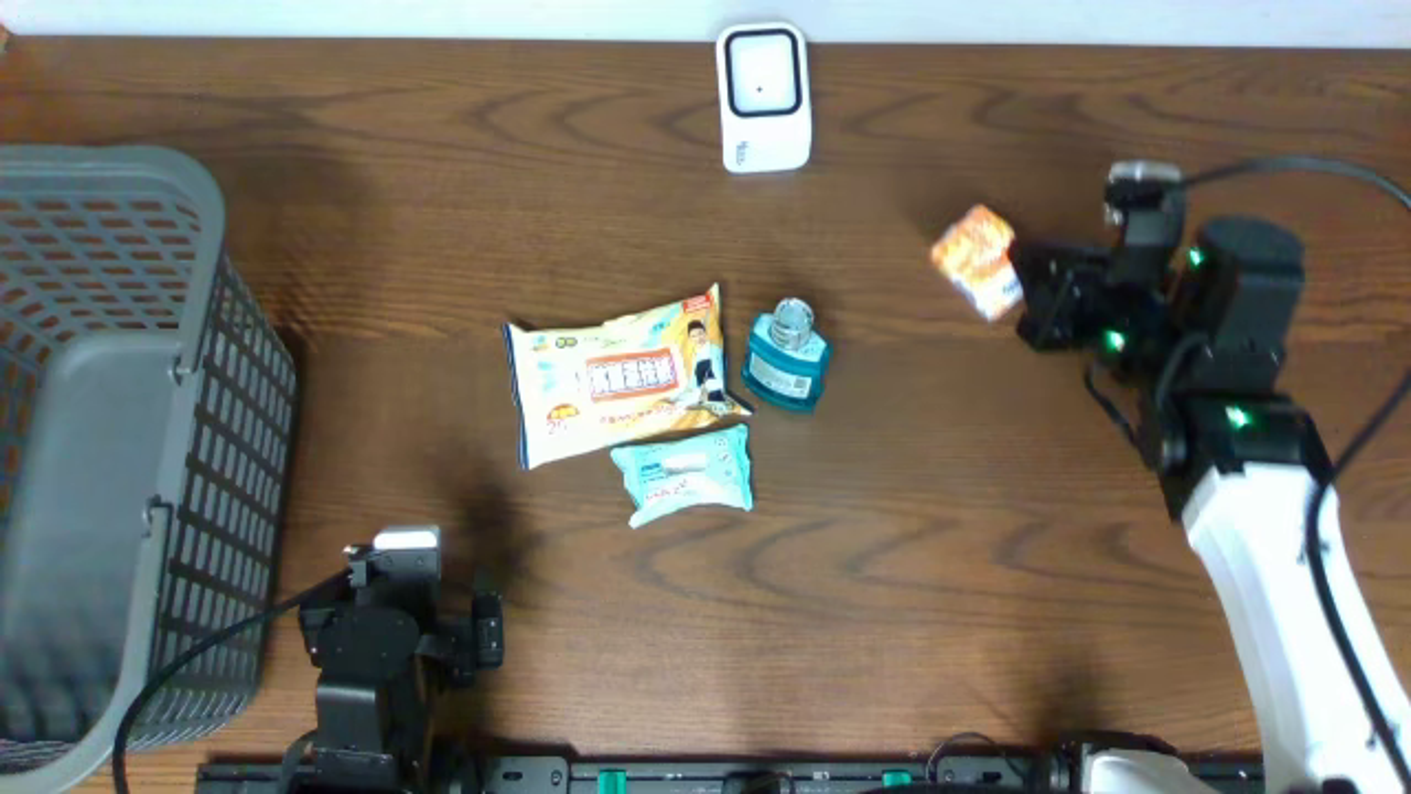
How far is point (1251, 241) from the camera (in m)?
0.571
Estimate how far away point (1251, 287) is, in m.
0.547
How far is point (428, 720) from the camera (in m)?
0.661
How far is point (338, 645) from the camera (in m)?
0.593
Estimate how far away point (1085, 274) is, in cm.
66.4
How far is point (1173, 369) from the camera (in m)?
0.616
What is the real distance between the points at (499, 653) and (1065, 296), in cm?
47.9
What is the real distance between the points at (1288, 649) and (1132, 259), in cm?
31.0
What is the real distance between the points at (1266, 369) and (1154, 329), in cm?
7.6
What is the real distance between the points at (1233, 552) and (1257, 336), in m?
0.130
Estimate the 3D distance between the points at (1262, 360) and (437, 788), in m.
0.585
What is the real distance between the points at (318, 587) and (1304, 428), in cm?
64.0
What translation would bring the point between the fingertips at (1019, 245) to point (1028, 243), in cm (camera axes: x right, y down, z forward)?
0.1, 0.1, -1.7
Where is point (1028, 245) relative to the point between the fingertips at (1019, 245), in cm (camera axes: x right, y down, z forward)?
0.1, 0.3, -1.7
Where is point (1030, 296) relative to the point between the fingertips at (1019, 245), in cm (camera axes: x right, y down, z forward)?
-0.1, 4.1, -2.8
